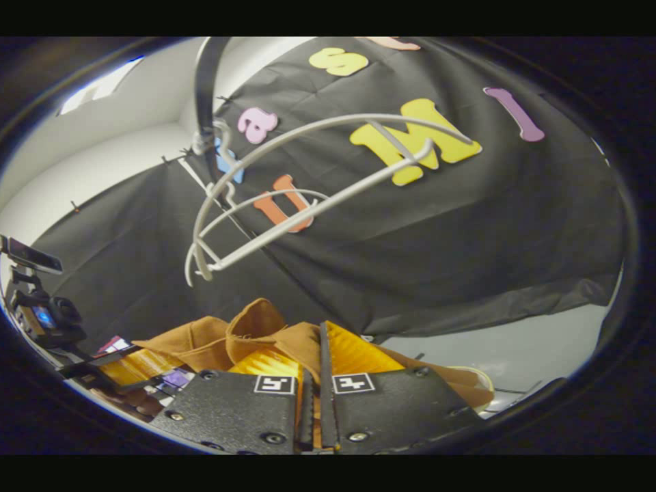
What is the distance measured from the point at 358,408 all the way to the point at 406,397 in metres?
0.018

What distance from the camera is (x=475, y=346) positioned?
33.03 inches

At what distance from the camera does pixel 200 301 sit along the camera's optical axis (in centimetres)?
98.2

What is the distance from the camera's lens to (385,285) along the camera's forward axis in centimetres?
97.4

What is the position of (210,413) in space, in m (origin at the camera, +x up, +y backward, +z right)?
(-0.061, -0.045, -0.037)

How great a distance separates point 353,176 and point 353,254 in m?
0.366

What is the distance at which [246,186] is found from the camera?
0.903 m

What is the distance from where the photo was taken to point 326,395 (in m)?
0.066

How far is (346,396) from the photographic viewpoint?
61mm

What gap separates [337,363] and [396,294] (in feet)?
3.185

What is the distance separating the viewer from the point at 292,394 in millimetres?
63

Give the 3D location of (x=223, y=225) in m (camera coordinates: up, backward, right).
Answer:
(0.115, -0.920, -0.456)

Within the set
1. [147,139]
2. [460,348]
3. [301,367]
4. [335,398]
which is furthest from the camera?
[147,139]

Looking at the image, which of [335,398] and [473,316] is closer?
[335,398]

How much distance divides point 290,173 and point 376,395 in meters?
0.939

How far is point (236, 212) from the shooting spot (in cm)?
91.2

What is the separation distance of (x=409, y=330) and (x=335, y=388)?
1127 mm

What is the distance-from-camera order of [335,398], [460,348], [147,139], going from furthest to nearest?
[147,139]
[460,348]
[335,398]

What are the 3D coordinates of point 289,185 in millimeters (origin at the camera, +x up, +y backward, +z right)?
(288, -895, -153)

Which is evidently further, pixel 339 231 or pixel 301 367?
pixel 339 231

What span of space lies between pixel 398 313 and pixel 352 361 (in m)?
1.029

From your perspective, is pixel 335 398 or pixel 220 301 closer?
pixel 335 398

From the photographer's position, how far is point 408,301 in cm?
99.5
